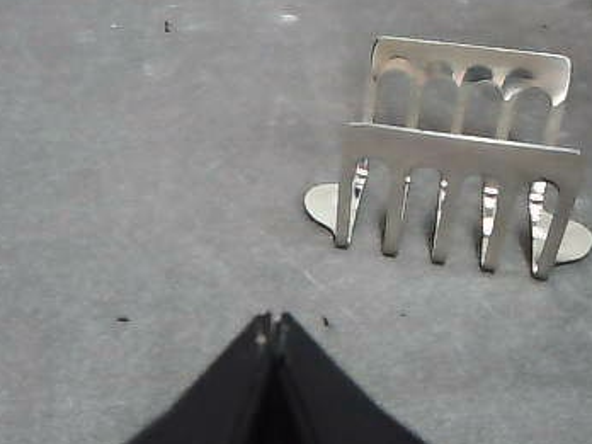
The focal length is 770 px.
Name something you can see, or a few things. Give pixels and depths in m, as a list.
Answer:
- rack (460, 176): 0.284 m

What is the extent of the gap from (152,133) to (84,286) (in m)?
0.107

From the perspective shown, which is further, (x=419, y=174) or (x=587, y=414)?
(x=419, y=174)

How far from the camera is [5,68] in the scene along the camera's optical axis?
41.3 cm

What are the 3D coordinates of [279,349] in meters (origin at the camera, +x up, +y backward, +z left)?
(-0.019, -0.115, 0.002)

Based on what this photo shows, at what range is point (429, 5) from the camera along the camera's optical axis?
0.496 metres

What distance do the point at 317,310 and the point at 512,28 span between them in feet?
0.904

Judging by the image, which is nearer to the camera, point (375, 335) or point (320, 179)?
point (375, 335)

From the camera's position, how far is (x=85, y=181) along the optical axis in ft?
1.106

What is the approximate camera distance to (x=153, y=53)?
0.433 meters

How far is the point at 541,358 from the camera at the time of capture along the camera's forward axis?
270 millimetres

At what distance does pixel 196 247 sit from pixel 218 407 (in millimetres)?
211

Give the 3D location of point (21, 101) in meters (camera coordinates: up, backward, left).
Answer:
(0.062, -0.388, 0.140)

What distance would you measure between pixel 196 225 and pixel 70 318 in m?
0.066

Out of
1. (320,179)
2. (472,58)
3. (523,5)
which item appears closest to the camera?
(472,58)

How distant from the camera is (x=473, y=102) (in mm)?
401

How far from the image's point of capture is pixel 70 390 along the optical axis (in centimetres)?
25.0

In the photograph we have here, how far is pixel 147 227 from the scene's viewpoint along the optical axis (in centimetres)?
31.4
